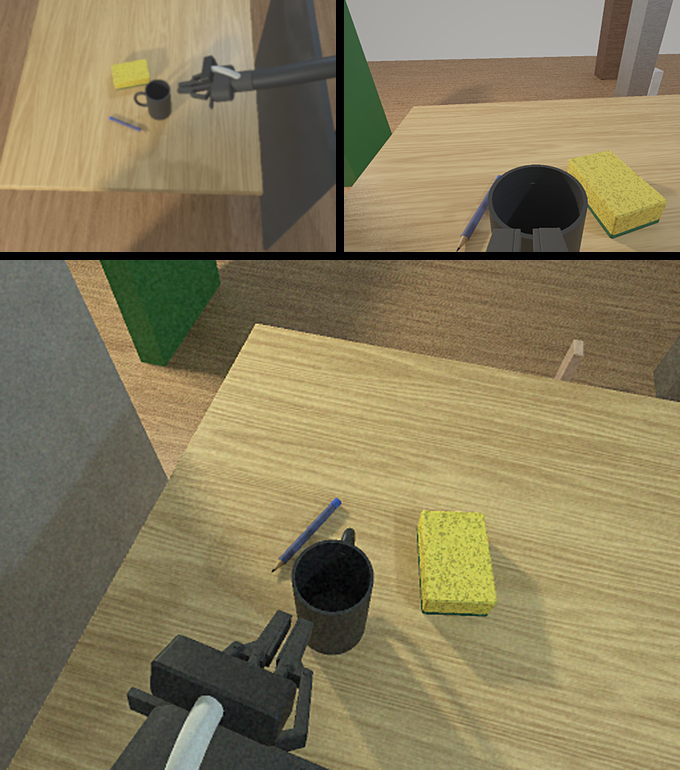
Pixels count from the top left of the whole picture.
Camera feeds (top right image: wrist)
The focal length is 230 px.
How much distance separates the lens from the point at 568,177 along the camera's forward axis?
17.9 centimetres

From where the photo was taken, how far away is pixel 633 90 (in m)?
1.64

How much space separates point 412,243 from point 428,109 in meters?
0.37

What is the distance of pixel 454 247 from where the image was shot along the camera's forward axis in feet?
0.83

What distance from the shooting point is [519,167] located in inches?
7.50

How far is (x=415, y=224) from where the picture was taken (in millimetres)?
284

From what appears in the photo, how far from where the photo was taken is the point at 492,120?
516mm

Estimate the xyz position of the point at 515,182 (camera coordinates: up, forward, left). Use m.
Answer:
(-0.048, 0.194, -0.003)

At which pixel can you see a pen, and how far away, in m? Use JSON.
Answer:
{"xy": [474, 221], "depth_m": 0.271}

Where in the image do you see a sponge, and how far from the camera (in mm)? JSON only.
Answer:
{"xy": [616, 194], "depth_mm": 258}

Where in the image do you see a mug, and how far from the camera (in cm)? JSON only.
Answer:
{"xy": [538, 208], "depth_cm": 21.5}

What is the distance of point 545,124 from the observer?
493mm

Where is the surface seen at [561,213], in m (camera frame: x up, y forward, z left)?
(-0.079, 0.202, -0.045)

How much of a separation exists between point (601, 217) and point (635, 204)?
0.04m

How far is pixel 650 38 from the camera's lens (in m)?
1.47

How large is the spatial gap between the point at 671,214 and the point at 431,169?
0.34 m
